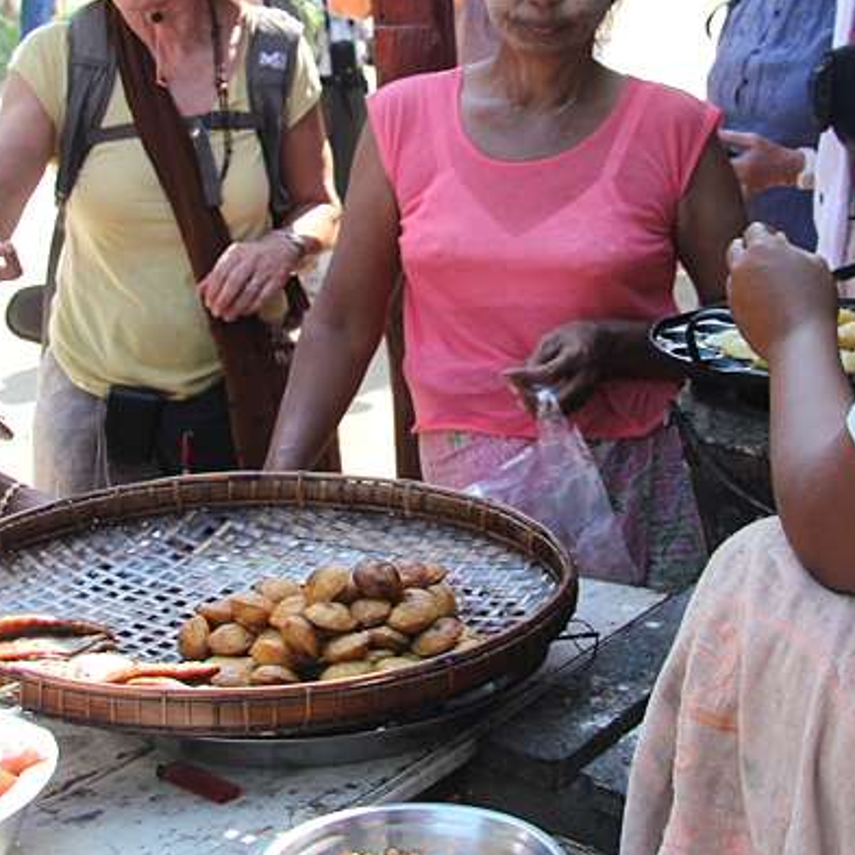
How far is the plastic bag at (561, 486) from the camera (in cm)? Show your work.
Endpoints: (494, 470), (637, 579)
Actual size ≈ 29.0 cm
Size in pixels = sqrt((637 - 494)^2 + (579 - 470)^2) = 180 px
Focal length ≈ 1560 px
Distance from the camera = focal length * actual size / size in pixels = 1560 * 29.0 / 180 = 251.3 cm
